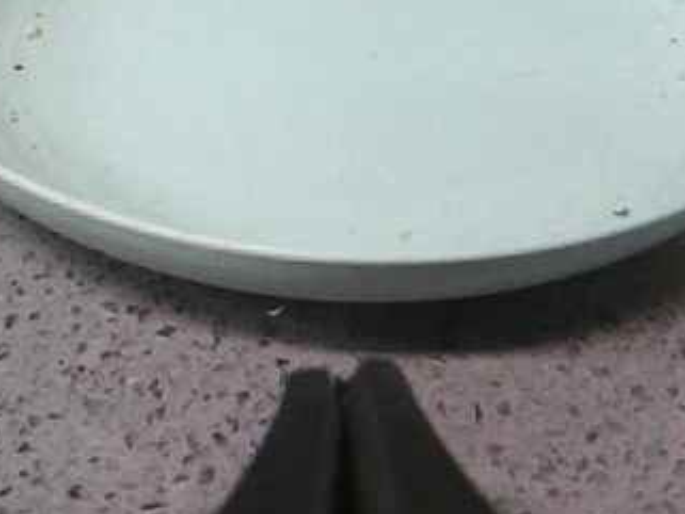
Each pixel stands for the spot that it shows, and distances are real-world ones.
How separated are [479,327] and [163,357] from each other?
0.173 feet

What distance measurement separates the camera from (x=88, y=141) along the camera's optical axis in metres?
0.205

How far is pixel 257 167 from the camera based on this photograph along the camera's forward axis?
20.2 cm

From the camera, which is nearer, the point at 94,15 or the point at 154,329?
the point at 154,329

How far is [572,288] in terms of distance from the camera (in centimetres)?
18.5

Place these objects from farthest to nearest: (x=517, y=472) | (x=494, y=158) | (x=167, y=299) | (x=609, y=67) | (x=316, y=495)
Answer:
1. (x=609, y=67)
2. (x=494, y=158)
3. (x=167, y=299)
4. (x=517, y=472)
5. (x=316, y=495)

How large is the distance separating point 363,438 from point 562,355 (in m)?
0.085

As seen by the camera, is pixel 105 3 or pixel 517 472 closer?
pixel 517 472

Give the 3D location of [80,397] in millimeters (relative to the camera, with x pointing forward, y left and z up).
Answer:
(165, 41, -22)

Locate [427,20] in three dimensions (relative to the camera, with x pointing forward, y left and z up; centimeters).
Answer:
(24.3, -2.0, 5.6)

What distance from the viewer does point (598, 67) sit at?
0.756 feet

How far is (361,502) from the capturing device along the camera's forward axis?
0.291 feet

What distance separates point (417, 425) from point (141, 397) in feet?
0.253

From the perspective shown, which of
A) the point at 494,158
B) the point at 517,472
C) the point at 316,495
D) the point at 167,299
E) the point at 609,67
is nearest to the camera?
the point at 316,495

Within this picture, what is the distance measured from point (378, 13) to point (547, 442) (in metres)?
0.121

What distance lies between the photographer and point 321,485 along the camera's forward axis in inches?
3.51

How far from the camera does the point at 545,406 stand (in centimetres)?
16.7

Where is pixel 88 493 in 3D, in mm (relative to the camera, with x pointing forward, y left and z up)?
(153, 36, -33)

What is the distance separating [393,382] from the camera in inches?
4.33

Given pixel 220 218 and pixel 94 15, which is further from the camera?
pixel 94 15

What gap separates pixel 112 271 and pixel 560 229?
0.081m

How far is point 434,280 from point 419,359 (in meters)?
0.021

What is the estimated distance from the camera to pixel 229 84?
0.222 metres
